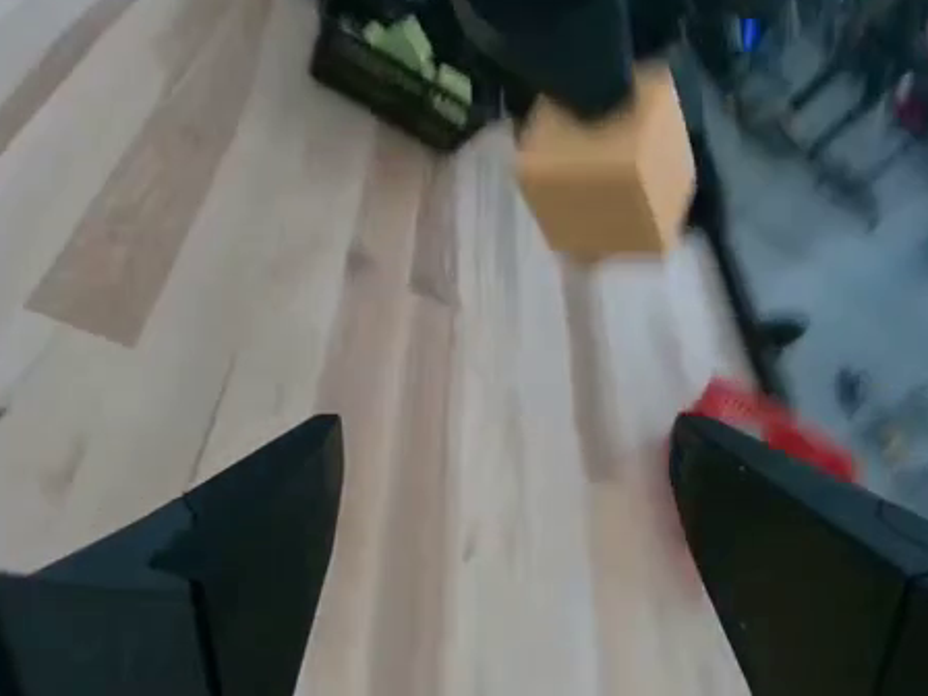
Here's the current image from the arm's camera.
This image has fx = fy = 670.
Is the black bin near (x=394, y=67) positioned to the left or right of the gripper in this frame? Answer: left
Is the black bin near (x=394, y=67) beyond where the jaws end up after a 30 in advance along their pointing direction? Reply YES or NO. Answer: NO
In camera terms, does the TCP go up or down to point at the black bin near (x=394, y=67)? Answer: up
